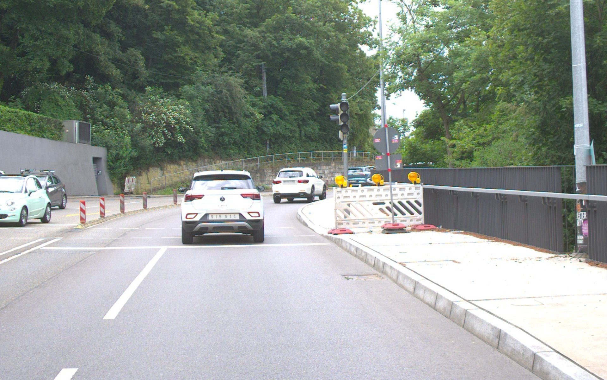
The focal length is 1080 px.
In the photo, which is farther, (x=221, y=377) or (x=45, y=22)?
(x=45, y=22)

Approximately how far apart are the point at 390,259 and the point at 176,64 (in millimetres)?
61322

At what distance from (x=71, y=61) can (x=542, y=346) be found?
185 feet

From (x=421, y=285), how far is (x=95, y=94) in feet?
181

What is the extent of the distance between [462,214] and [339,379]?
15659 millimetres

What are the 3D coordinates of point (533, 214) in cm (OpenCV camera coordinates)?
(383, 46, 1788)

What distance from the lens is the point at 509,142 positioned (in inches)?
1203

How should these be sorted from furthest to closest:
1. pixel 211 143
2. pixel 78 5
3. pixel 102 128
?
pixel 211 143
pixel 102 128
pixel 78 5

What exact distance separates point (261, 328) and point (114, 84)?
59.8m

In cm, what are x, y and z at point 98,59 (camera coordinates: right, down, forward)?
(-1361, -839, 7252)

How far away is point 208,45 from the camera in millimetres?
76920

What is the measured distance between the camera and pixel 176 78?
75.6m

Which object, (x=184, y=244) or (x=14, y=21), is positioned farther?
(x=14, y=21)

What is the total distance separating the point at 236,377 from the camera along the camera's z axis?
8146mm

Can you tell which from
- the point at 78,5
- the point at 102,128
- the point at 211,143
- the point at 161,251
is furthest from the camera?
the point at 211,143

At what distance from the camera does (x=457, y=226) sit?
24.1m

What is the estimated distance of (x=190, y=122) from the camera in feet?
228

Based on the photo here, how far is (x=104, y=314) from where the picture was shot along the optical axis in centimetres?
1172

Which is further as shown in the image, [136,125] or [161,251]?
[136,125]

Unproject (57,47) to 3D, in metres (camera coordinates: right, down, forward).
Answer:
(-13.61, -7.69, 60.41)

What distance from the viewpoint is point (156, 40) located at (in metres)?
76.9

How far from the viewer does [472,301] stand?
1119 centimetres

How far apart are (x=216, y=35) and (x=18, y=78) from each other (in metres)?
14.3
